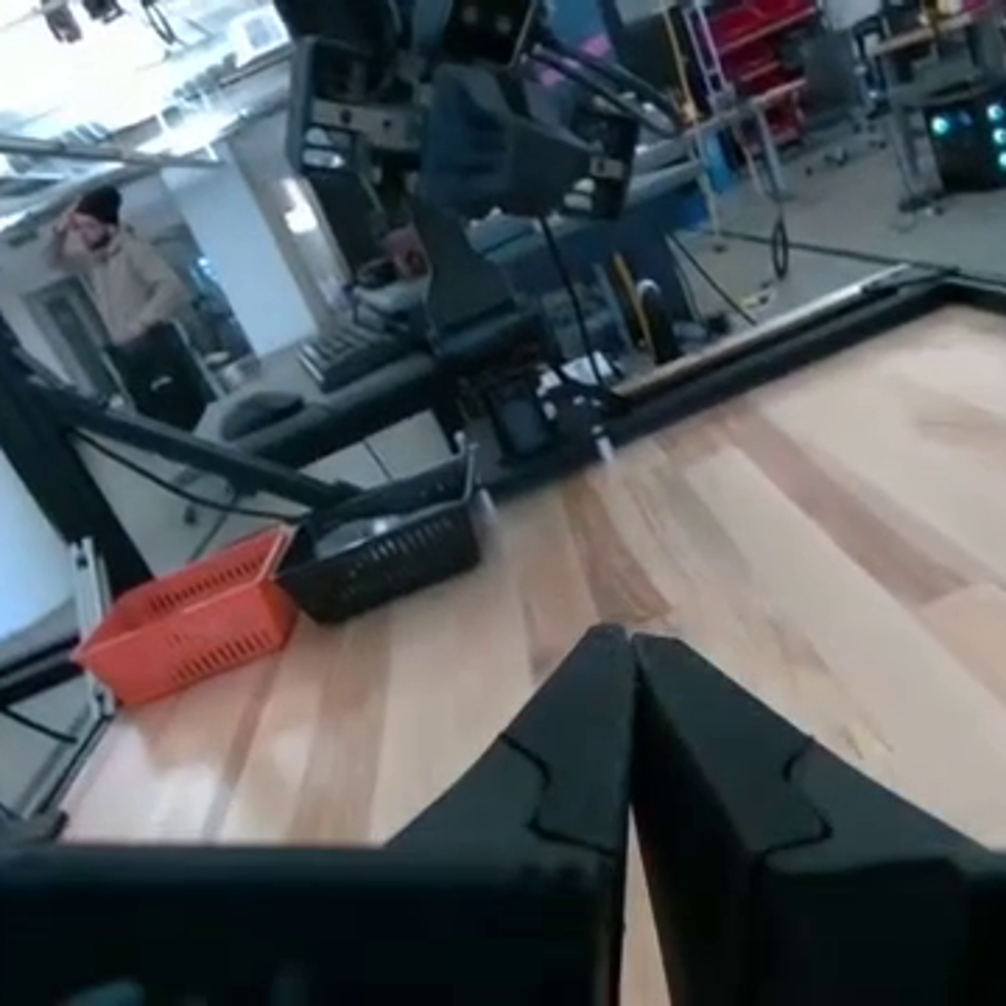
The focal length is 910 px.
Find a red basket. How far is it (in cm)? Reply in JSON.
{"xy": [202, 618], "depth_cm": 63.4}
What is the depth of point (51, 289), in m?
3.732
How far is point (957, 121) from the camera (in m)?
4.135
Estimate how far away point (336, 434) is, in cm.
112.5
